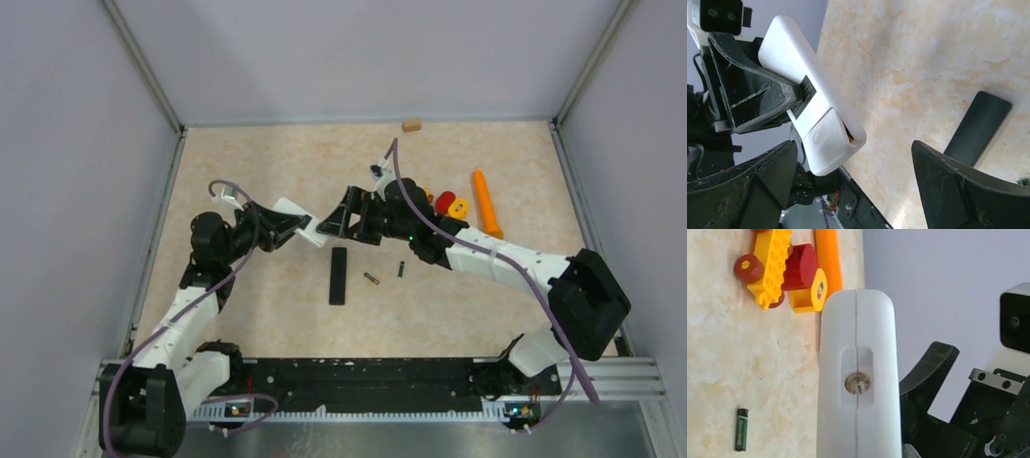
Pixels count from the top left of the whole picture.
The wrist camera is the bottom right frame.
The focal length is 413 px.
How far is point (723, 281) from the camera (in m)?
0.396
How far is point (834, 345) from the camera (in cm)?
9.4
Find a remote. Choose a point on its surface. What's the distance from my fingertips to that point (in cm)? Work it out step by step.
Where the fingertips would meet: pixel (872, 452), depth ≈ 14.9 cm
Remote: pixel (859, 418), depth ≈ 8.7 cm
Forward = object depth - fingertip depth = 8.7 - 14.9 = -6.2 cm
Right of the fingertips ≈ -0.3 cm
Down from the fingertips ≈ -1.5 cm
Total distance = sqrt(forward^2 + right^2 + down^2) = sqrt((-6.2)^2 + (-0.3)^2 + (-1.5)^2) = 6.4 cm
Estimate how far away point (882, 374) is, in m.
0.091
